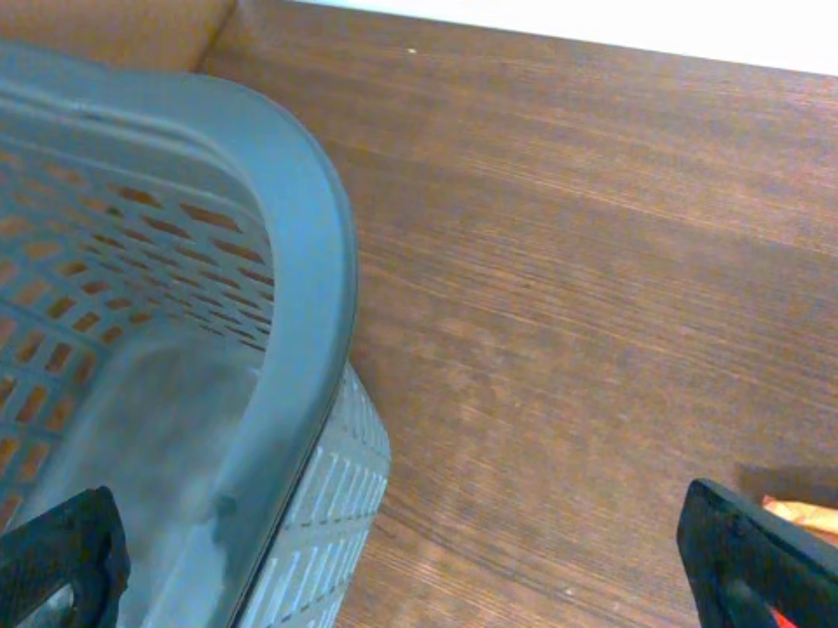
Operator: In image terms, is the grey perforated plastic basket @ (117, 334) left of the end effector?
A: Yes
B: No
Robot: A
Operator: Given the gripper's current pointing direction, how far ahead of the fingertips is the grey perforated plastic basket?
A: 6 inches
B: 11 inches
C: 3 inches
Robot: B
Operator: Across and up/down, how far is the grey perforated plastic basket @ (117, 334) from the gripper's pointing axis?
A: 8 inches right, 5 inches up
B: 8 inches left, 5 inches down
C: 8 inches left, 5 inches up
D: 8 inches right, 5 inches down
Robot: B
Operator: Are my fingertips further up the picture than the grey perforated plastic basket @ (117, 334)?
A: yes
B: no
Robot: B
